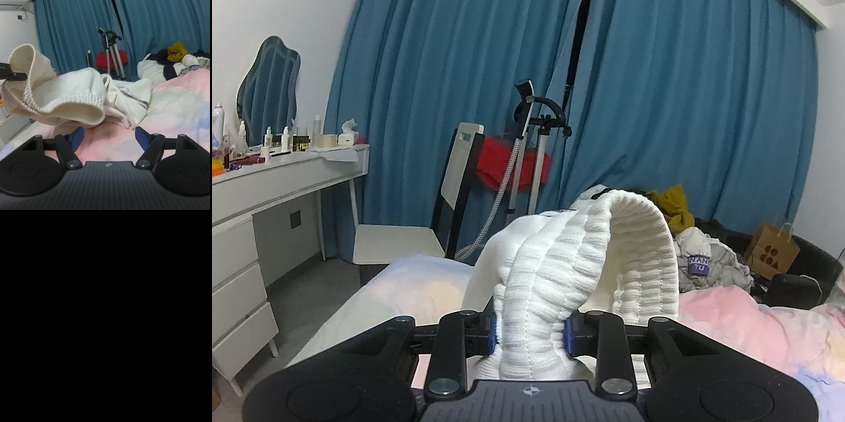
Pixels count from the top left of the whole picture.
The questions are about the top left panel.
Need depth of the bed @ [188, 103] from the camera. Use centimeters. 30.3 cm
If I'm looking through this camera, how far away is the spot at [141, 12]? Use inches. 40.3 in
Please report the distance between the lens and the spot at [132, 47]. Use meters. 1.288 m
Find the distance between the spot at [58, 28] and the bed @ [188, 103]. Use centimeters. 193.2 cm
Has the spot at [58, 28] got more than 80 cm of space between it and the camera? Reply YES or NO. YES
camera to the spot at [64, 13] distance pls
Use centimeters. 132.8 cm
